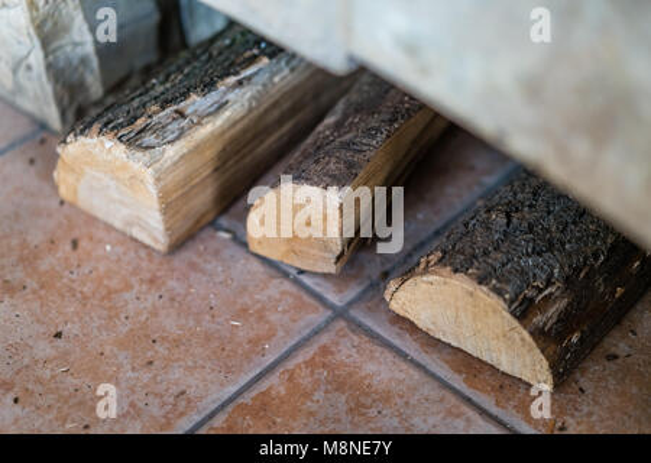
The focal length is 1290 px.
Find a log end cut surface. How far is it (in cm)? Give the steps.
Location: (469, 321)
Edge pixels: (395, 279), (553, 381)
Apparent size = sqrt((553 - 395)^2 + (381 - 279)^2) = 188 px
Real size ≈ 12.5 cm
Depth = focal length * real size / apparent size = 1290 * 12.5 / 188 = 85.8 cm
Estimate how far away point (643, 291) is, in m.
0.929
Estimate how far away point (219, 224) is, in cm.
100.3
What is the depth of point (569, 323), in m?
0.848
